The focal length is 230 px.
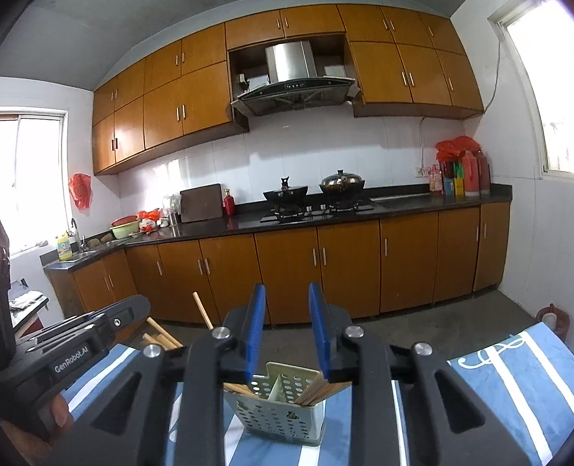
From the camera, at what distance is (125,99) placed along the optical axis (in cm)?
145.9

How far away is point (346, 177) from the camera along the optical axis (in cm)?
145.2

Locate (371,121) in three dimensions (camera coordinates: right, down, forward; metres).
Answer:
(0.705, -0.933, 1.662)

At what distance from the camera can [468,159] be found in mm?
1274

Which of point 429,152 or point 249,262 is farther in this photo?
point 429,152

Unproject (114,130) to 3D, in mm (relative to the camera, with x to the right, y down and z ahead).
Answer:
(-1624, -964, 1540)

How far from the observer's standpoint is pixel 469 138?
1.41 m

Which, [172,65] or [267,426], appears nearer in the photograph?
[267,426]

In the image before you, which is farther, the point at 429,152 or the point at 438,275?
the point at 429,152

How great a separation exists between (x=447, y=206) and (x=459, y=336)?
33.12 inches

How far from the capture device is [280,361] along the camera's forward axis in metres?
1.22

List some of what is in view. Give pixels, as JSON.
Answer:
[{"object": "cloth", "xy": [512, 382]}]

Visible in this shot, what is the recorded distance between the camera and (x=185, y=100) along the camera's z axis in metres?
1.42

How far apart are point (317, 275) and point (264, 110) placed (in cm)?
130.7

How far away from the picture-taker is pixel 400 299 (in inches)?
54.60

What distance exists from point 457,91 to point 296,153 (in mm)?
1479

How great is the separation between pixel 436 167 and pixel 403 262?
3.134 feet

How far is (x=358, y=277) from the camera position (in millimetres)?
1379
